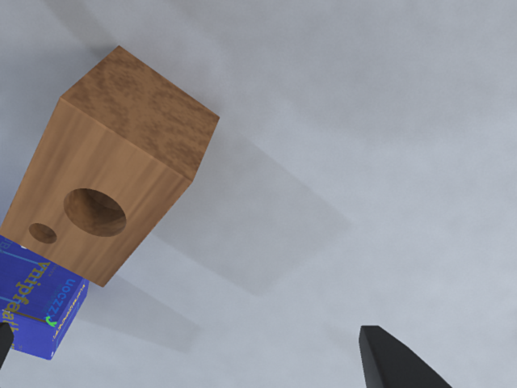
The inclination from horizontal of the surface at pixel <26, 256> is 90 degrees.
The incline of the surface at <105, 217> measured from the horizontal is 90 degrees.
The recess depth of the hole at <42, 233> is 0.4 cm.
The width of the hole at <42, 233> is 1.0 cm.
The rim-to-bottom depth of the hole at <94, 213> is 1.4 cm.
